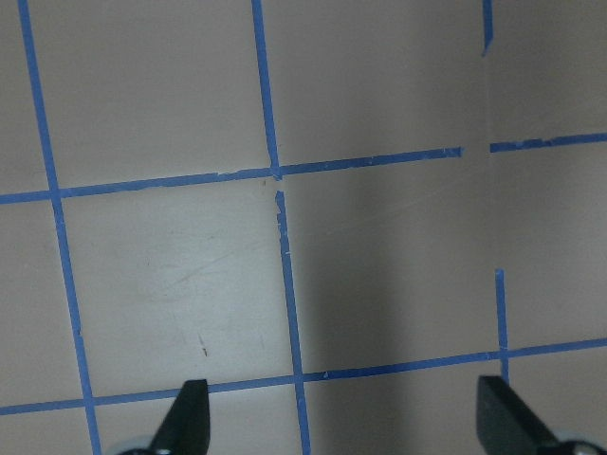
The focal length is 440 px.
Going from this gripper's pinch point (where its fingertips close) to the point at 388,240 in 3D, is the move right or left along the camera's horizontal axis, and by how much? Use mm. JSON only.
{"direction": "right", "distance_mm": 79}

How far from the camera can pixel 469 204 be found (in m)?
0.489

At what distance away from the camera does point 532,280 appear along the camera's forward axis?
50.2 centimetres

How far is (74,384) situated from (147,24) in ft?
1.323

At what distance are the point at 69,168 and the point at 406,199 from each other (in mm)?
365

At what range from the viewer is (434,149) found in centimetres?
48.0

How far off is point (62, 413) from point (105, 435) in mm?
55

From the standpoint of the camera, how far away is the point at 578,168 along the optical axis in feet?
1.603

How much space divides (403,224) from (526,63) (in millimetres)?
217

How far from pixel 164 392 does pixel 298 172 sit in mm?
294

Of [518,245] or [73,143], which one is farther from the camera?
[518,245]

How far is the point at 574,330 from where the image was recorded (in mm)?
511

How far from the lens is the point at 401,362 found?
0.508m

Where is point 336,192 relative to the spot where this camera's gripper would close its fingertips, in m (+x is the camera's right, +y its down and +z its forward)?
(0.021, -0.097, 0.322)

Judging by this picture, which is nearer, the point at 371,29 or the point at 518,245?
the point at 371,29

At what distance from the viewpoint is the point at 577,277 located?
50.3cm

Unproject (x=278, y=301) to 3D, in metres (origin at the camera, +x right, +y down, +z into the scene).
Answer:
(-0.031, 0.082, 0.495)

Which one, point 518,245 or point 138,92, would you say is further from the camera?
point 518,245

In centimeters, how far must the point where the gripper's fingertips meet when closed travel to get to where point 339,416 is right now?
38.9

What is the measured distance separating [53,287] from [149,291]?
0.104 metres

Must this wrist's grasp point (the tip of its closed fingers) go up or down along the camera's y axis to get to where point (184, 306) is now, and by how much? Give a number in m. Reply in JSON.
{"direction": "down", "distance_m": 0.029}

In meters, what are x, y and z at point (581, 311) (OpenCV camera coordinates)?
(0.320, 0.095, 0.509)

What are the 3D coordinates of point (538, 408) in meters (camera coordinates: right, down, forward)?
(0.276, 0.213, 0.521)

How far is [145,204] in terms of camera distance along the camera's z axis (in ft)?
1.563

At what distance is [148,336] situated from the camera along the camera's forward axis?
494 millimetres
